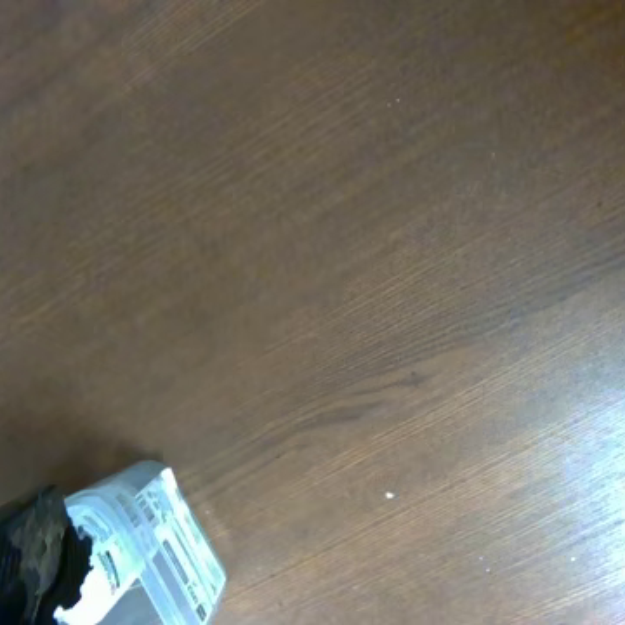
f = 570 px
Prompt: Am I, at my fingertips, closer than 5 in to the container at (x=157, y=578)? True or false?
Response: False.

